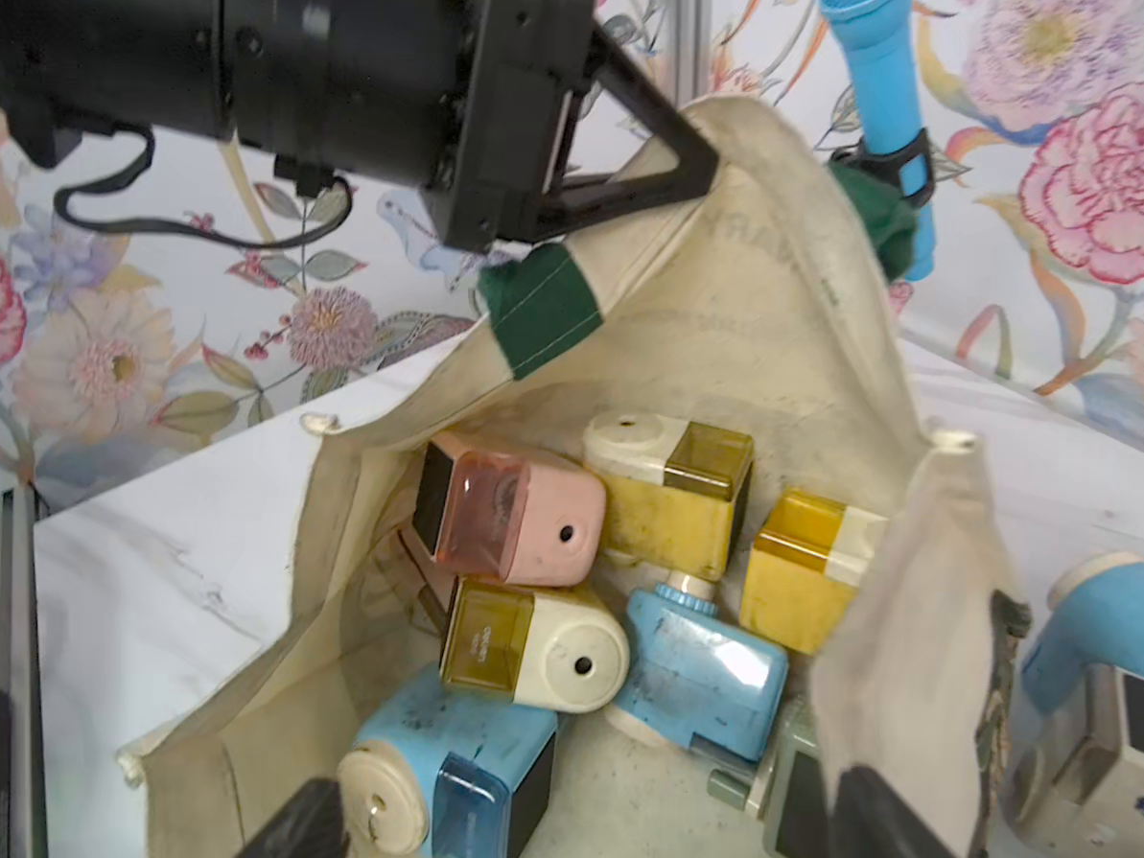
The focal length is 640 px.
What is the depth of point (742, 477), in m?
0.312
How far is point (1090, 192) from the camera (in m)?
0.464
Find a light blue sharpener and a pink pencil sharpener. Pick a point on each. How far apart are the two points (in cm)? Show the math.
Light blue sharpener: pixel (448, 767), depth ~ 28.3 cm
Pink pencil sharpener: pixel (512, 508), depth ~ 30.5 cm
Offset in the image plane ~ 10.8 cm
Depth offset = 30.5 - 28.3 = 2.2 cm
Straight-line distance = sqrt(offset in the image plane**2 + depth offset**2) = sqrt(10.8**2 + 2.2**2) = 11.0 cm
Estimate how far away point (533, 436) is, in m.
0.348
